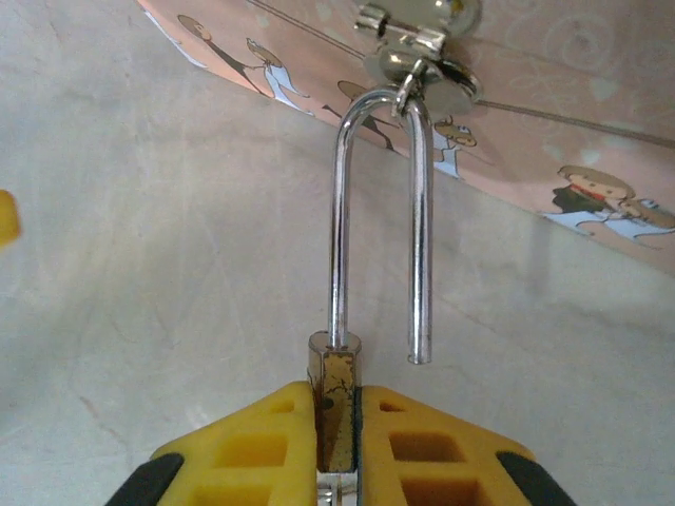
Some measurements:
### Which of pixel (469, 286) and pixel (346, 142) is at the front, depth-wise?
Pixel (346, 142)

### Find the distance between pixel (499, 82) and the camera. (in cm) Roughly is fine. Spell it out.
Seven centimetres

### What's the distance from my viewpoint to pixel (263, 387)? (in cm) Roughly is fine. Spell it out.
Thirteen centimetres

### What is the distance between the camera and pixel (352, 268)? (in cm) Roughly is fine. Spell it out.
Thirteen centimetres

